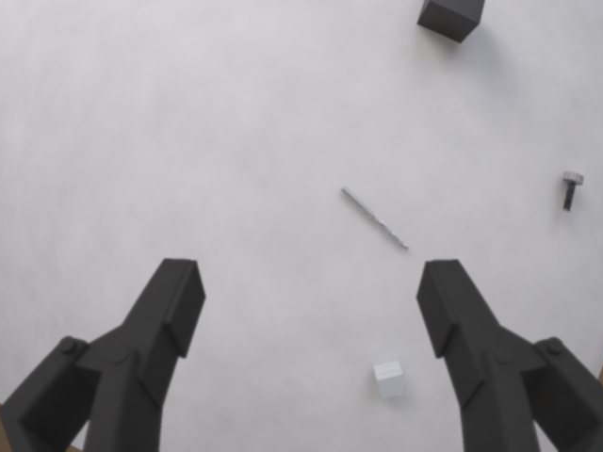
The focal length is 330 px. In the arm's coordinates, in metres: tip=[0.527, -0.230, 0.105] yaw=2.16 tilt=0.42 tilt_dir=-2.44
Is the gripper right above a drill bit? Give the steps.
Drill bit: pixel (371, 215)
Going straight down, the gripper lands at: (321, 222)
Gap right in the image ≈ 0.035 m
Gap up in the image ≈ 0.006 m
Image right, in the arm's axes = (cos(yaw), sin(yaw)) = (cos(2.16), sin(2.16)) = (-0.556, 0.831)
Image up, in the arm's axes = (-sin(yaw), cos(yaw)) = (-0.831, -0.556)
Move = gap right × image right + gap up × image up = 0.035 × (-0.556, 0.831) + 0.006 × (-0.831, -0.556) = (-0.024, 0.026) m
Goal = tip + move = (0.527, -0.230) + (-0.024, 0.026) = (0.503, -0.204) m
Distance to move = √((-0.024)² + 0.026²) = 0.035 m
Lined up (within 0.02 m)? 0.035 ≥ 0.02, so no
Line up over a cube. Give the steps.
Cube: pixel (451, 17)
Going straight down, the gripper lands at: (321, 222)
Gap right in the image ≈ 0.091 m
Gap up in the image ≈ 0.149 m
Image right, in the arm's axes = (cos(yaw), sin(yaw)) = (cos(2.16), sin(2.16)) = (-0.556, 0.831)
Image up, in the arm's axes = (-sin(yaw), cos(yaw)) = (-0.831, -0.556)
Move = gap right × image right + gap up × image up = 0.091 × (-0.556, 0.831) + 0.149 × (-0.831, -0.556) = (-0.174, -0.007) m
Goal = tip + move = (0.527, -0.230) + (-0.174, -0.007) = (0.353, -0.237) m
Distance to move = √((-0.174)² + (-0.007)²) = 0.174 m
Already lined up (within 0.02 m)? 0.174 ≥ 0.02, so no
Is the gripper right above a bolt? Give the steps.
Bolt: pixel (571, 182)
Going straight down, the gripper lands at: (321, 222)
Gap right in the image ≈ 0.208 m
Gap up in the image ≈ 0.037 m
Image right, in the arm's axes = (cos(yaw), sin(yaw)) = (cos(2.16), sin(2.16)) = (-0.556, 0.831)
Image up, in the arm's axes = (-sin(yaw), cos(yaw)) = (-0.831, -0.556)
Move = gap right × image right + gap up × image up = 0.208 × (-0.556, 0.831) + 0.037 × (-0.831, -0.556) = (-0.146, 0.152) m
Goal = tip + move = (0.527, -0.230) + (-0.146, 0.152) = (0.381, -0.078) m
Distance to move = √((-0.146)² + 0.152²) = 0.211 m
Lined up (within 0.02 m)? 0.211 ≥ 0.02, so no
